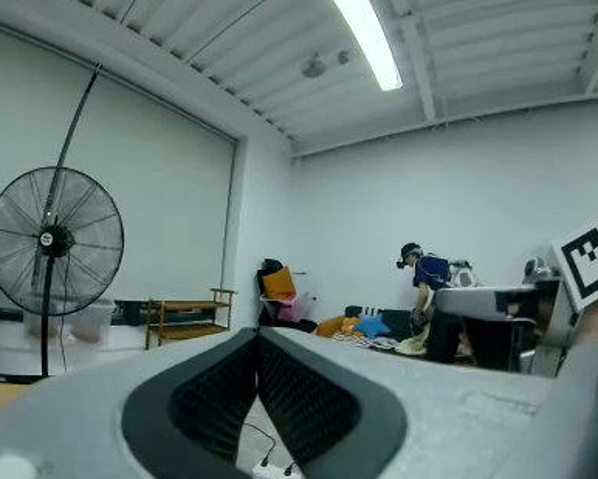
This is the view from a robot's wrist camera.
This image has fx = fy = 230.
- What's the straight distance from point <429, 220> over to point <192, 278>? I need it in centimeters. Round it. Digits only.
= 259
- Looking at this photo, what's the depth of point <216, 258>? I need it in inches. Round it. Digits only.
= 96
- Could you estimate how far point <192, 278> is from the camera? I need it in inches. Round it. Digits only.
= 87
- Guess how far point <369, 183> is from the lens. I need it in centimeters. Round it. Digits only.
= 289
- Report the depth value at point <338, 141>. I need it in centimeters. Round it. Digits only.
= 301
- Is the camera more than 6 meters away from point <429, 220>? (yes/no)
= no
